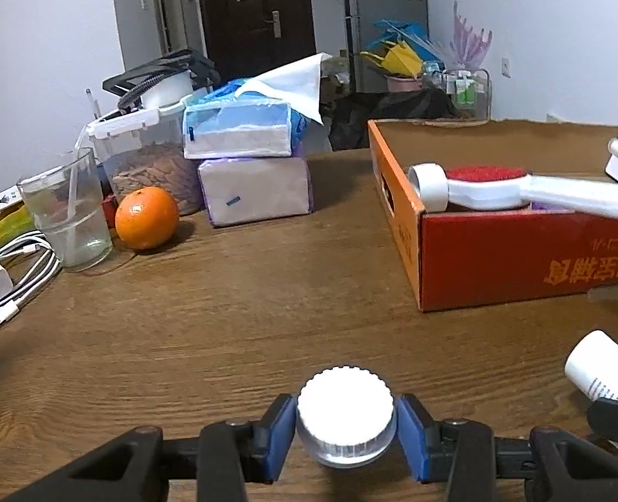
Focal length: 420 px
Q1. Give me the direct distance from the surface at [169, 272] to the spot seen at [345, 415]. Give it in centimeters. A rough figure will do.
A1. 25 centimeters

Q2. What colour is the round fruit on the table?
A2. Orange

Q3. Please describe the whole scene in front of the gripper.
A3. A gripper with blue fingertips holds a round white-topped object over a brown wooden table. Further back are a drinking glass, a piece of fruit, packs of tissues and a clear tub, with an open cardboard box holding a white-handled brush on the right. Behind the table are white walls, a dark door and some clutter.

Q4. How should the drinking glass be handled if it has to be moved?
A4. Gently, keeping it upright

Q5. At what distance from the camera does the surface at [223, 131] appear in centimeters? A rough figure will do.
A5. 36 centimeters

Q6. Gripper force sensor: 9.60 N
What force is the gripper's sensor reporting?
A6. 9.60 N

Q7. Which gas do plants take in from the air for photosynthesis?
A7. Carbon dioxide

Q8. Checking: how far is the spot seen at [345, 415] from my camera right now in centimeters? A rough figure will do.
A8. 14 centimeters

